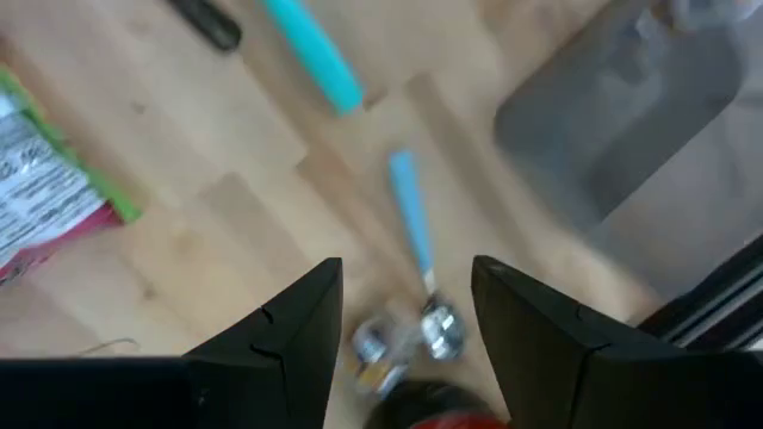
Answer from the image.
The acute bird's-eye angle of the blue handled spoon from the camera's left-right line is 72 degrees.
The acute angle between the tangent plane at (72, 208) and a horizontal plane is 30 degrees.
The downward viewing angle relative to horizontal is 70 degrees.
